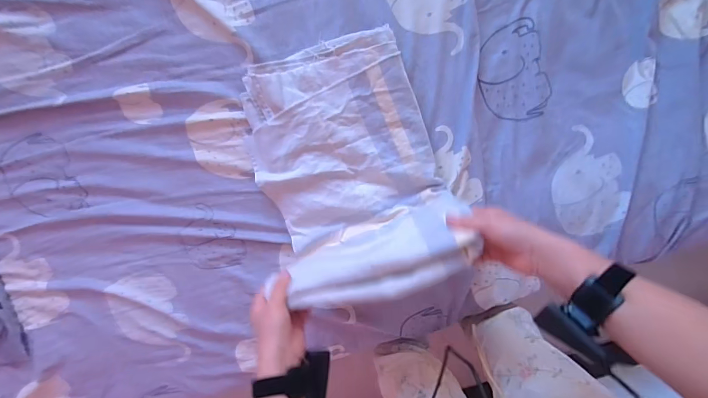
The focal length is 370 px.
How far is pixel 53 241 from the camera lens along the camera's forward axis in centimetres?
71.7

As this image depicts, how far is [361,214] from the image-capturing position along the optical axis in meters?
0.700

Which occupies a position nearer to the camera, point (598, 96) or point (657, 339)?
point (657, 339)

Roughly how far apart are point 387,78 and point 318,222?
288 millimetres

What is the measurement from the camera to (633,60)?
669 millimetres

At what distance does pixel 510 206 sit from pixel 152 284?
2.321 ft

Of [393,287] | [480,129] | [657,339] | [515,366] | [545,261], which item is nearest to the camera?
[657,339]

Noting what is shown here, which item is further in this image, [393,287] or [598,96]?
[598,96]

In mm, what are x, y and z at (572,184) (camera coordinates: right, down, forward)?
(409, -28, 696)

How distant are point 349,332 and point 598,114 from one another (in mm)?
638

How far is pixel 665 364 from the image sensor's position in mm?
337

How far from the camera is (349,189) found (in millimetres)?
675

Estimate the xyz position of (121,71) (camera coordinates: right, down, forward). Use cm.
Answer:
(-42.7, -23.4, 68.4)

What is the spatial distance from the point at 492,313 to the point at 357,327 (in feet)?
0.930

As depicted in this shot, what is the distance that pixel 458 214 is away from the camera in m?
0.502

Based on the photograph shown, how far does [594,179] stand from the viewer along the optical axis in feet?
2.265

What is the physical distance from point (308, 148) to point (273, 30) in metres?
0.222

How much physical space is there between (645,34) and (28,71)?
110.6 cm

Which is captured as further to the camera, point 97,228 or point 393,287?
point 97,228

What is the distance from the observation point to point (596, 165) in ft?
2.266

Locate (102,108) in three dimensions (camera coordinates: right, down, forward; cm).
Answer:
(-46.4, -16.7, 68.7)

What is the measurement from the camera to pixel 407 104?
2.120 feet

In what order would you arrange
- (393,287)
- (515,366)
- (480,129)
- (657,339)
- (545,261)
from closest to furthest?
1. (657,339)
2. (545,261)
3. (393,287)
4. (515,366)
5. (480,129)
